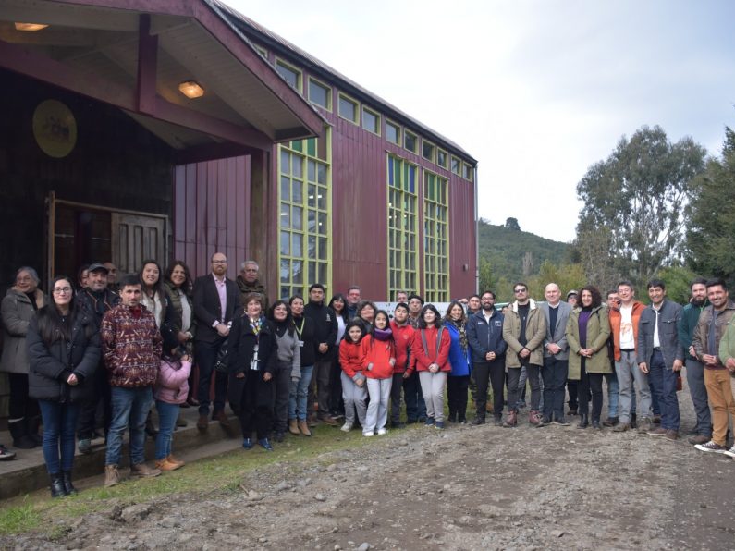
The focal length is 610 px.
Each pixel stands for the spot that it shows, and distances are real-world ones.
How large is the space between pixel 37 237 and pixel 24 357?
173 centimetres

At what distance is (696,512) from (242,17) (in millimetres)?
8537

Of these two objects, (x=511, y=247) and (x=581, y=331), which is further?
(x=511, y=247)

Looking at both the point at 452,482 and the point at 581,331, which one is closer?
the point at 452,482

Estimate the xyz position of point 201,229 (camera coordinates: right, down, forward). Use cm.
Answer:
(-230, -63, 843)

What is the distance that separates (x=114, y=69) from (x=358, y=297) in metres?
4.06

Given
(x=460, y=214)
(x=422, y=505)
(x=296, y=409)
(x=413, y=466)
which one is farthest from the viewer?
(x=460, y=214)

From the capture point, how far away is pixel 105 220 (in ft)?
24.0

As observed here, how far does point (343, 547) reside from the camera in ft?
11.9

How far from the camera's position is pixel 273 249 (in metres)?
7.73

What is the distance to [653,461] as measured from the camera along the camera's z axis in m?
5.66

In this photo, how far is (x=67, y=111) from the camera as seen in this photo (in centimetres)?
689

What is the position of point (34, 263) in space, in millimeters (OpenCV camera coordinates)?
(-3510, -132, 6442)

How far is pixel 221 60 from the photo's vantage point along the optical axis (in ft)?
21.0

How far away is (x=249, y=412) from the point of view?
21.2 ft

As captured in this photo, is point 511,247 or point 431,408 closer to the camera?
point 431,408

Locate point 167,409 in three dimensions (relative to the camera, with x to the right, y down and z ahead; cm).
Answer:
(-177, 119, 540)

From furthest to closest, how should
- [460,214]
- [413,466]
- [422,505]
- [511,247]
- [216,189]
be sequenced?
[511,247] > [460,214] > [216,189] > [413,466] > [422,505]

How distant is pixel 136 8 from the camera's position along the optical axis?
5123mm

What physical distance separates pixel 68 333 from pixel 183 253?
3.50 m

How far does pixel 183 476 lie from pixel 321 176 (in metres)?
6.95

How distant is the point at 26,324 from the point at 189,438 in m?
1.96

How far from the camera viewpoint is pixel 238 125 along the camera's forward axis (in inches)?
287
